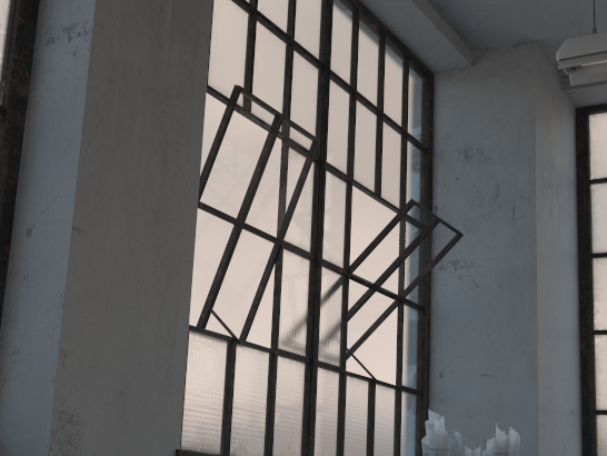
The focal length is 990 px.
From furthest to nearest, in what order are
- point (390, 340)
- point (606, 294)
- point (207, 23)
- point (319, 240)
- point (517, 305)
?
point (390, 340)
point (606, 294)
point (517, 305)
point (319, 240)
point (207, 23)

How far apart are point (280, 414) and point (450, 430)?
4.84 feet

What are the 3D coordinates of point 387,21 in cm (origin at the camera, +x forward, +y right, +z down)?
(511, 42, -105)

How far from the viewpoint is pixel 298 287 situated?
13.7 feet

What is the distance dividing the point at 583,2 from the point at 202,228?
2.52 metres

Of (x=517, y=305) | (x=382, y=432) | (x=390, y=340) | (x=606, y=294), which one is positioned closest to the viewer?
(x=382, y=432)

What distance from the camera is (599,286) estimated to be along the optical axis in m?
5.81

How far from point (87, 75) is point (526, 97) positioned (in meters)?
3.23

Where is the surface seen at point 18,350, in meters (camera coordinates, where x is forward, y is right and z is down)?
(2.59, -0.77, 0.33)

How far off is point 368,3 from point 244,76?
1238 mm

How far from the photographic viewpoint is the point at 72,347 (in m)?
2.56

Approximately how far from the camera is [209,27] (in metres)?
3.29

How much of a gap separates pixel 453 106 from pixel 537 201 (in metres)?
0.75

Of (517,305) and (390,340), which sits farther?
(390,340)

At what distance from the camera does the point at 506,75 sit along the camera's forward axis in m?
5.49

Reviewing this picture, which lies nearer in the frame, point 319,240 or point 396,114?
point 319,240

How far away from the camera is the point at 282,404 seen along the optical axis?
3983mm

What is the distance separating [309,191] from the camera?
4345mm

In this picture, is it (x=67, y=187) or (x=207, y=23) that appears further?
(x=207, y=23)

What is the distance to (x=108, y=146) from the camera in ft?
9.08

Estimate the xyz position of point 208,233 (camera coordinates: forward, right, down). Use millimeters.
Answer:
(3676, -356, 19)

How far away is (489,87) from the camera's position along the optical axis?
5.52m

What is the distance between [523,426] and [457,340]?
554mm
